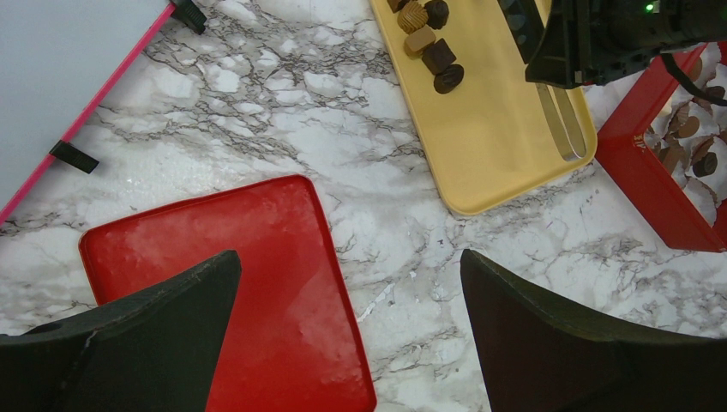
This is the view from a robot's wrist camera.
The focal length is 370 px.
Q1. Hey, quick one: is the tray at x=493, y=158 or the marble at x=249, y=103 closer to the gripper's fingertips?
A: the tray B: the marble
A1. B

Q2. hey, is the red box at x=627, y=159 to the right of the gripper right now?
A: No B: Yes
A2. B

